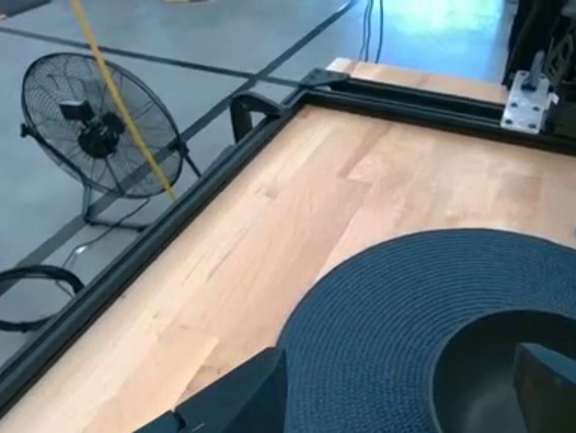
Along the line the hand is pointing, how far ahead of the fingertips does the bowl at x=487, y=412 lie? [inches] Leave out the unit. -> 8
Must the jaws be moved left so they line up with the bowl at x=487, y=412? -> no
